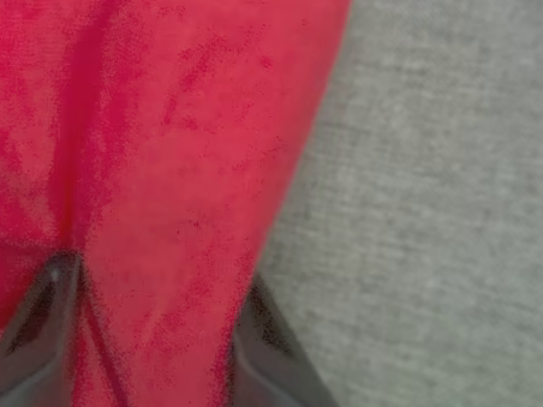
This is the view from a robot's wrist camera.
Estimate the distance from the camera to the point at x=234, y=256. Answer in cm. -> 9.5
Could you estimate how far the point at x=541, y=147 is from the camera (cm)? -> 10.5
What's the camera depth reading for the point at x=139, y=282 (cm)? -> 9.5
What's the camera's distance to the point at x=431, y=181 (cm)? -> 10.2
Camera distance of the point at x=439, y=180 (cm)? -> 10.2
